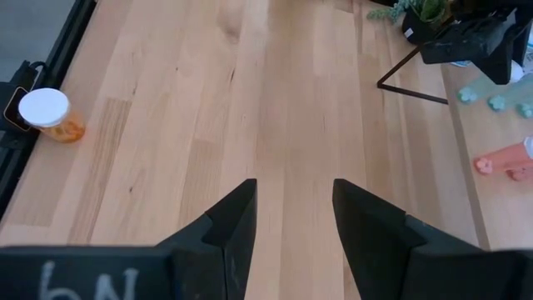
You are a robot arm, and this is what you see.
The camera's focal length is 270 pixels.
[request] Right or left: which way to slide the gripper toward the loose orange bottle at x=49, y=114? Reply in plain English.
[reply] With the gripper as reference, the loose orange bottle at x=49, y=114 sits to the left.
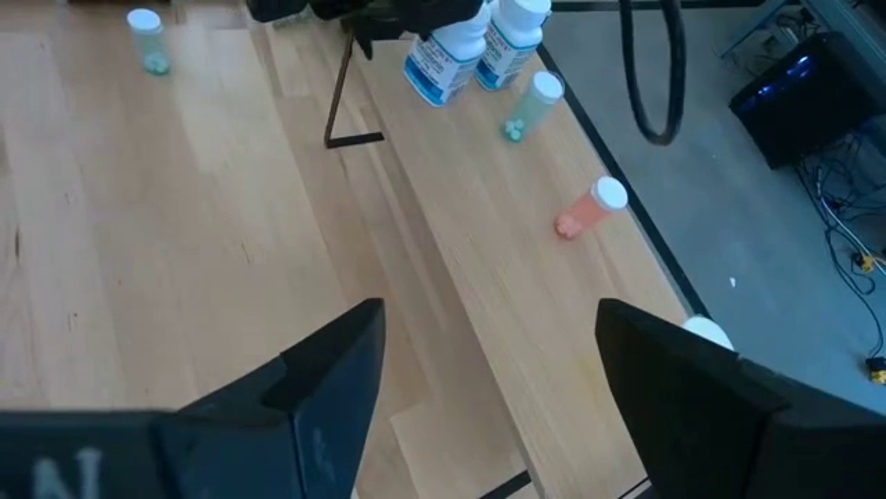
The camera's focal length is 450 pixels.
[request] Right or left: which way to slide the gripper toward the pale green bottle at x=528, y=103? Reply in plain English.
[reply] With the gripper as reference, the pale green bottle at x=528, y=103 sits to the right.
